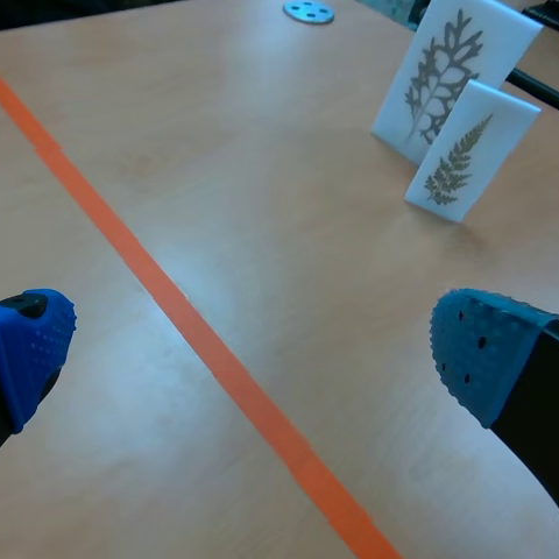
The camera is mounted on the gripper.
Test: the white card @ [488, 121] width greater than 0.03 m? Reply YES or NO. YES
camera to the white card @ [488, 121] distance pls 0.354 m
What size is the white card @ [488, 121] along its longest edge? 0.113 m
